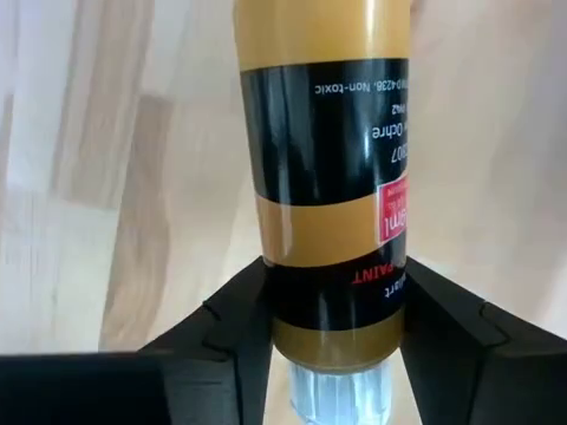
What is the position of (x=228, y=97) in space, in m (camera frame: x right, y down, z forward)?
(-0.019, -0.040, 0.135)

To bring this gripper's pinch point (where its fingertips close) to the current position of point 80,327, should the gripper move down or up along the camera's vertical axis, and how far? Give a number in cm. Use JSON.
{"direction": "down", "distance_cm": 2.8}

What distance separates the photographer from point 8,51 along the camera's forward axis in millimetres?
134

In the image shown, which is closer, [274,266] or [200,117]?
[274,266]

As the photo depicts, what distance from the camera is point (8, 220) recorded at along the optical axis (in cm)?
14.8

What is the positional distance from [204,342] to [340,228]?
1.23 inches

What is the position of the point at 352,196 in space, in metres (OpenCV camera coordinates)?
(0.013, -0.003, 0.071)

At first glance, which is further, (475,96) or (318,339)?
(475,96)

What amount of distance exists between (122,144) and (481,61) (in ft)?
0.426

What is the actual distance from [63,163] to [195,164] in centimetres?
4.8

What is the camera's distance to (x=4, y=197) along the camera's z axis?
0.479 ft

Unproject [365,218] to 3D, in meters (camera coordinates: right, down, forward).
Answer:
(0.016, 0.001, 0.073)

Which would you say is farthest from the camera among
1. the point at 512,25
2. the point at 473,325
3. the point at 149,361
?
the point at 512,25

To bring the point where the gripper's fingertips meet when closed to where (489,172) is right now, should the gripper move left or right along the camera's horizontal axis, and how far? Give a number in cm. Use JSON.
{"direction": "right", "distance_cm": 6.0}

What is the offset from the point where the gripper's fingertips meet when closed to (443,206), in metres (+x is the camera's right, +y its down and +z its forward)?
(0.044, -0.020, 0.032)

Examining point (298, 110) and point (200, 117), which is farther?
point (200, 117)

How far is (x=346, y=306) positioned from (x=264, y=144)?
0.036 metres

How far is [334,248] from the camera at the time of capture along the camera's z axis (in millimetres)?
74

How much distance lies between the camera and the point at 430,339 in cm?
7.8

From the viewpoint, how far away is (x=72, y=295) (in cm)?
15.4

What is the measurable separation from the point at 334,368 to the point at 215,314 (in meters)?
0.030

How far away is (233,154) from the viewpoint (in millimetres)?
139

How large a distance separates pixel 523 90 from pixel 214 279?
132 mm

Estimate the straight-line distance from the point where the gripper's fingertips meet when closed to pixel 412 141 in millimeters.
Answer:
60

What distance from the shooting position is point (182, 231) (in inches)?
5.77

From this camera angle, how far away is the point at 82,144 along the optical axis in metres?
0.140

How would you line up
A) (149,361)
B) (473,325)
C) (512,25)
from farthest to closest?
(512,25)
(473,325)
(149,361)
